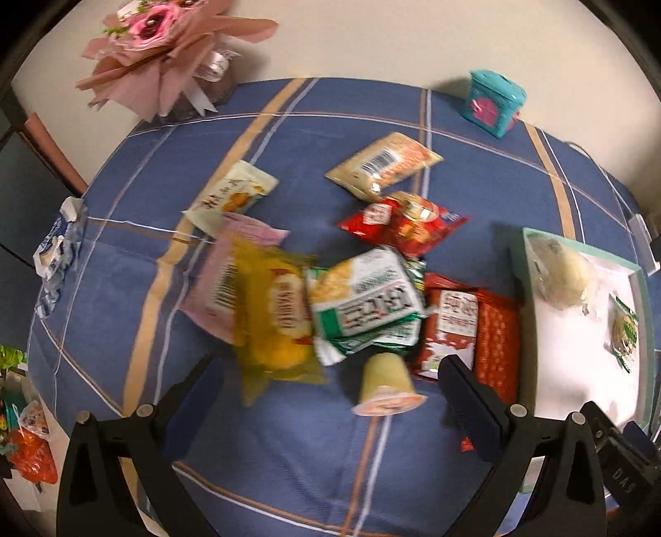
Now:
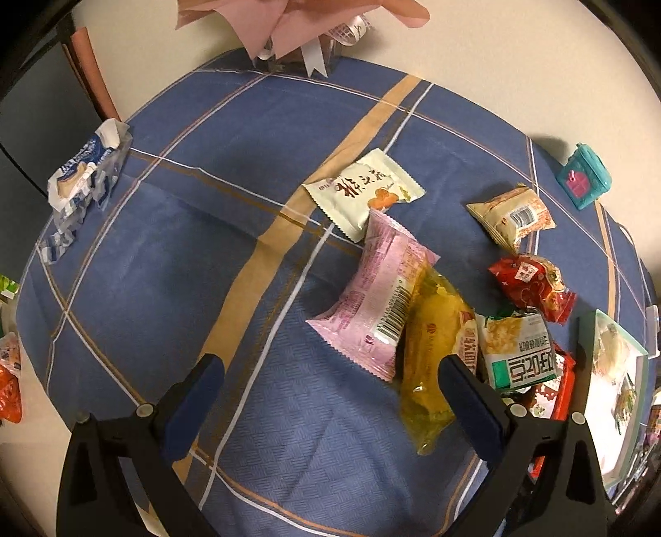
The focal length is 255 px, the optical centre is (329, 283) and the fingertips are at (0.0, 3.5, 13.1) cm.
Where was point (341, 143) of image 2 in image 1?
[219, 166]
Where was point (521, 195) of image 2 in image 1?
[380, 142]
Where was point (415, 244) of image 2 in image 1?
[250, 227]
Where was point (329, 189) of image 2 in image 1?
[199, 208]
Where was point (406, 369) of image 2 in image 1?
[236, 330]
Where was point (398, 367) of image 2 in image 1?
[236, 330]
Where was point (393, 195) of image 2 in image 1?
[245, 194]
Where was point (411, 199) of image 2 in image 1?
[267, 191]
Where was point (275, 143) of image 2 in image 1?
[172, 185]
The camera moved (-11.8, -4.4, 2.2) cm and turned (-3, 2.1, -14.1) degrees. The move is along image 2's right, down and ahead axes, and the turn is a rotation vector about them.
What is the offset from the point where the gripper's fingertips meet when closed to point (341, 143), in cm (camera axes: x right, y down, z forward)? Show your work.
Same point in image 1: (219, 166)
Lens distortion: too large to triangulate
Estimated depth ≈ 23.8 cm
Right of the camera ≈ 1.3 cm
Down from the camera ≈ -14.7 cm
From the fingertips = (right, down, depth) − fingertips = (1.3, -14.7, 23.8) − (0.0, 3.5, 13.1) = (1.3, -18.2, 10.7) cm
Would the fingertips close on that exact spot? no
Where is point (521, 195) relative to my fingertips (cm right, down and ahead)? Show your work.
Same point in image 1: (380, 142)
Lens distortion: too large to triangulate
Estimated depth ≈ 19.1 cm
Right of the camera ≈ 19.5 cm
Down from the camera ≈ -9.0 cm
From the fingertips = (right, down, depth) − fingertips = (19.5, -9.0, 19.1) − (0.0, 3.5, 13.1) = (19.5, -12.5, 6.0) cm
Would the fingertips close on that exact spot? no
